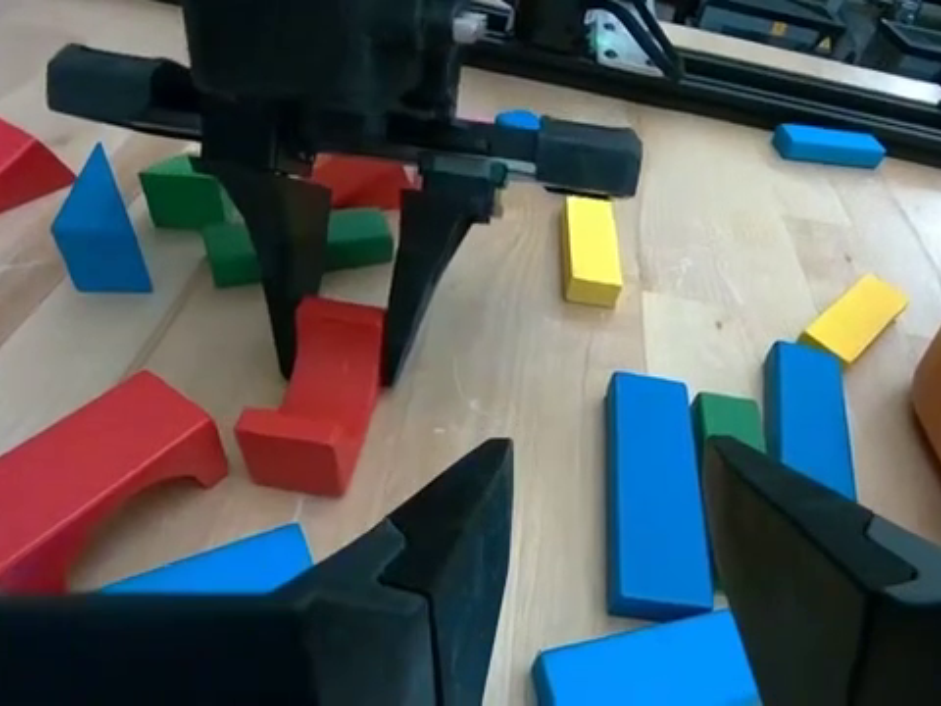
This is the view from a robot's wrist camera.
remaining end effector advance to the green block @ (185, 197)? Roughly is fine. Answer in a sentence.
To be level with the green block @ (185, 197), the gripper must still advance 18 cm.

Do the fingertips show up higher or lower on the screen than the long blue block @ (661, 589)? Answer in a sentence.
The fingertips are higher in the photo.

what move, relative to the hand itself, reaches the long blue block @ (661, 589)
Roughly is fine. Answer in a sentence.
Reaching the long blue block @ (661, 589) means the fingers travel 2 cm right, 8 cm down and 6 cm forward.

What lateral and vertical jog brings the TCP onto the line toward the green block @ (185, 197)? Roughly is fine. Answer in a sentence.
Relative to where the gripper currently aims, the green block @ (185, 197) lies 16 cm left and 2 cm up.

